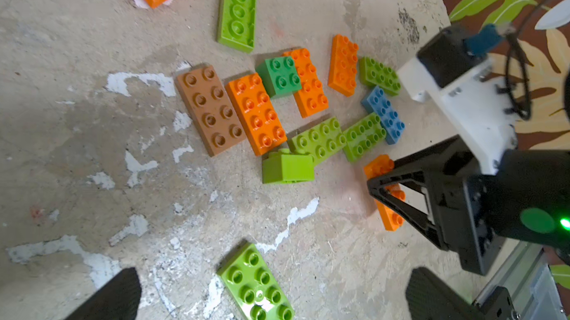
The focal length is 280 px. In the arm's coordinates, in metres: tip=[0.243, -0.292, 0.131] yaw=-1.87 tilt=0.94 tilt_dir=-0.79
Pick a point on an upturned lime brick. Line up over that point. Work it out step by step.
Upturned lime brick: at (237, 12)
Going straight down, the gripper lands at: (184, 256)
Gap right in the image ≈ 0.026 m
Gap up in the image ≈ 0.194 m
Image right, in the arm's axes = (cos(yaw), sin(yaw)) = (cos(-1.87), sin(-1.87)) = (-0.295, -0.956)
Image up, in the arm's axes = (-sin(yaw), cos(yaw)) = (0.956, -0.295)
Move = gap right * image right + gap up * image up = 0.026 * (-0.295, -0.956) + 0.194 * (0.956, -0.295) = (0.178, -0.082) m
New position = tip + move = (0.243, -0.292) + (0.178, -0.082) = (0.421, -0.374) m
Length of the move = sqrt(0.178^2 + (-0.082)^2) = 0.196 m
Lined up already (within 0.02 m)? 0.196 >= 0.02, so no
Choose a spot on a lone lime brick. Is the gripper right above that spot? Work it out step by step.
Lone lime brick: at (257, 295)
Going straight down, the gripper lands at: (184, 256)
Gap right in the image ≈ 0.053 m
Gap up in the image ≈ -0.027 m
Image right, in the arm's axes = (cos(yaw), sin(yaw)) = (cos(-1.87), sin(-1.87)) = (-0.295, -0.956)
Image up, in the arm's axes = (-sin(yaw), cos(yaw)) = (0.956, -0.295)
Move = gap right * image right + gap up * image up = 0.053 * (-0.295, -0.956) + (-0.027) * (0.956, -0.295) = (-0.041, -0.043) m
New position = tip + move = (0.243, -0.292) + (-0.041, -0.043) = (0.202, -0.335) m
Length of the move = sqrt((-0.041)^2 + (-0.043)^2) = 0.059 m
Lined up (within 0.02 m)? 0.059 >= 0.02, so no
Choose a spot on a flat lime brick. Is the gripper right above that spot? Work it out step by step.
Flat lime brick: at (364, 137)
Going straight down, the gripper lands at: (184, 256)
Gap right in the image ≈ 0.183 m
Gap up in the image ≈ 0.106 m
Image right, in the arm's axes = (cos(yaw), sin(yaw)) = (cos(-1.87), sin(-1.87)) = (-0.295, -0.956)
Image up, in the arm's axes = (-sin(yaw), cos(yaw)) = (0.956, -0.295)
Move = gap right * image right + gap up * image up = 0.183 * (-0.295, -0.956) + 0.106 * (0.956, -0.295) = (0.047, -0.206) m
New position = tip + move = (0.243, -0.292) + (0.047, -0.206) = (0.290, -0.498) m
Length of the move = sqrt(0.047^2 + (-0.206)^2) = 0.211 m
Lined up (within 0.02 m)? 0.211 >= 0.02, so no
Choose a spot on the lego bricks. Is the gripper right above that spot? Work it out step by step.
Lego bricks: at (318, 137)
Going straight down, the gripper lands at: (184, 256)
Gap right in the image ≈ 0.114 m
Gap up in the image ≈ 0.095 m
Image right, in the arm's axes = (cos(yaw), sin(yaw)) = (cos(-1.87), sin(-1.87)) = (-0.295, -0.956)
Image up, in the arm's axes = (-sin(yaw), cos(yaw)) = (0.956, -0.295)
Move = gap right * image right + gap up * image up = 0.114 * (-0.295, -0.956) + 0.095 * (0.956, -0.295) = (0.057, -0.137) m
New position = tip + move = (0.243, -0.292) + (0.057, -0.137) = (0.300, -0.429) m
Length of the move = sqrt(0.057^2 + (-0.137)^2) = 0.148 m
Lined up (within 0.02 m)? 0.148 >= 0.02, so no
